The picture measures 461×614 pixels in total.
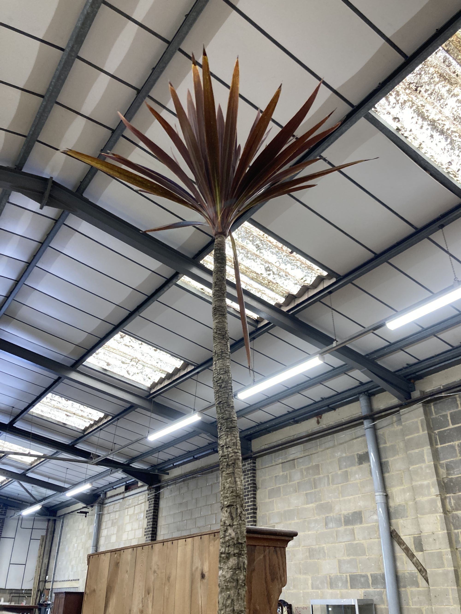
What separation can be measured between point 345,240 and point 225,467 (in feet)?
12.6

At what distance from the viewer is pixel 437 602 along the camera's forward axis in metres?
5.48

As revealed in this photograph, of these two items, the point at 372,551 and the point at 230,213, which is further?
the point at 372,551

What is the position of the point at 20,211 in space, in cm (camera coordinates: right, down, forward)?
(-232, -105, 534)

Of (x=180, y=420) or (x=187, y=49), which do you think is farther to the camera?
(x=180, y=420)

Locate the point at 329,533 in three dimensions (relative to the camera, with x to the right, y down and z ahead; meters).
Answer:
(1.46, 3.36, 7.18)

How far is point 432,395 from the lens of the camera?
627cm

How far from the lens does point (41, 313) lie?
7.03m

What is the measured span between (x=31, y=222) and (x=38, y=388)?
4.66m

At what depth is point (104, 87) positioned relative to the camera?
403cm

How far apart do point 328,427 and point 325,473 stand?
2.36 ft

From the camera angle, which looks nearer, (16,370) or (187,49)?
(187,49)

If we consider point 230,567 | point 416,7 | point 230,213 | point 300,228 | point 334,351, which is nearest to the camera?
point 230,567

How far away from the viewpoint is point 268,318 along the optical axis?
5750 millimetres

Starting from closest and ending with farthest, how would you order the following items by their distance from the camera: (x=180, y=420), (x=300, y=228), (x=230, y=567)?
(x=230, y=567)
(x=300, y=228)
(x=180, y=420)

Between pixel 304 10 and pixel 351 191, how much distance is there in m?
1.56

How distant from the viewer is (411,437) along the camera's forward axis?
638 centimetres

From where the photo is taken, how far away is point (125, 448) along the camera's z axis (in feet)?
36.3

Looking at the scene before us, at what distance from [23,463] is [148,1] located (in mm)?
13405

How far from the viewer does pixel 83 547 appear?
14.2 m

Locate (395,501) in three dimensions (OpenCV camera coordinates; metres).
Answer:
(2.19, 2.58, 6.42)

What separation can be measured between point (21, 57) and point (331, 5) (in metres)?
2.40

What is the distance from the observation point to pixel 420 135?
13.1 ft
